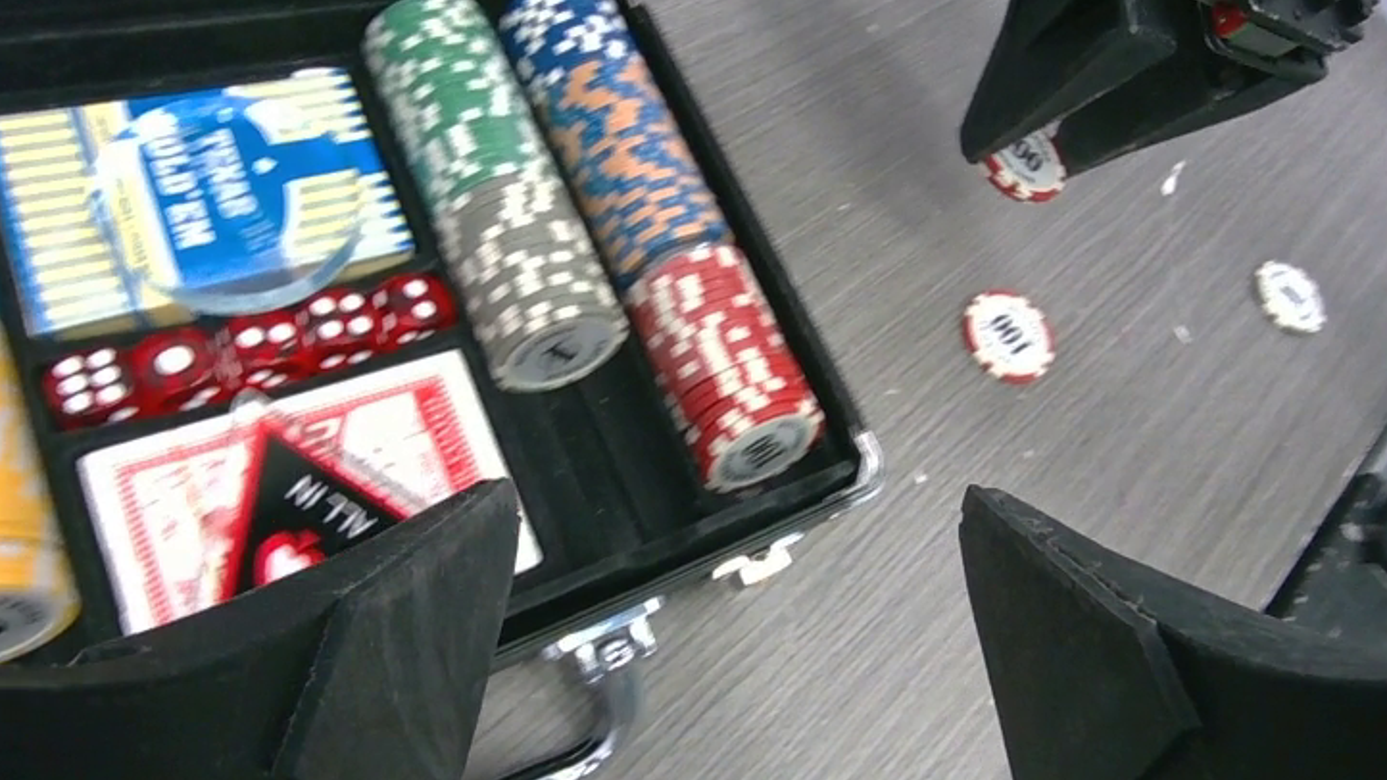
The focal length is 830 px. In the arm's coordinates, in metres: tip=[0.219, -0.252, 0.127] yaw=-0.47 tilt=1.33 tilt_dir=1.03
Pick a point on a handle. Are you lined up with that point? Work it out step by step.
Handle: at (606, 648)
Going straight down, the gripper lands at: (648, 595)
Gap right in the image ≈ -0.009 m
Gap up in the image ≈ -0.013 m
Image right, in the arm's axes = (cos(yaw), sin(yaw)) = (cos(-0.47), sin(-0.47)) = (0.892, -0.453)
Image up, in the arm's axes = (-sin(yaw), cos(yaw)) = (0.453, 0.892)
Move = gap right × image right + gap up × image up = -0.009 × (0.892, -0.453) + (-0.013) × (0.453, 0.892) = (-0.014, -0.008) m
Goal = tip + move = (0.219, -0.252) + (-0.014, -0.008) = (0.205, -0.260) m
Length of the move = √((-0.014)² + (-0.008)²) = 0.016 m
Lined up (within 0.02 m)? 0.016 < 0.02, so yes
